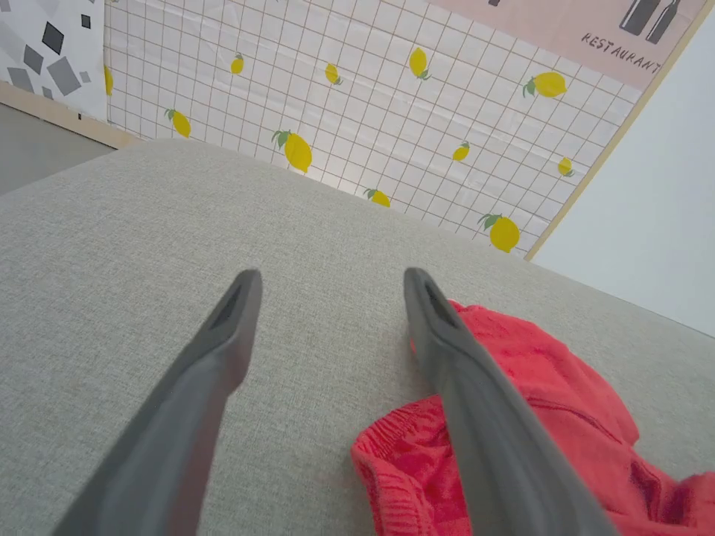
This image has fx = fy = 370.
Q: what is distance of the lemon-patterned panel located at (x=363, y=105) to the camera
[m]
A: 0.854 m
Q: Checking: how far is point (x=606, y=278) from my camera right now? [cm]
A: 116.4 cm
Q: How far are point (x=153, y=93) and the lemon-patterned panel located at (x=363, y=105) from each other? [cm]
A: 56.9 cm
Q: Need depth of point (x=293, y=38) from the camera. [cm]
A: 79.1 cm
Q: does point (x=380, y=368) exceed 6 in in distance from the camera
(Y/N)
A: Y
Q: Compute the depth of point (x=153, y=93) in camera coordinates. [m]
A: 0.894 m
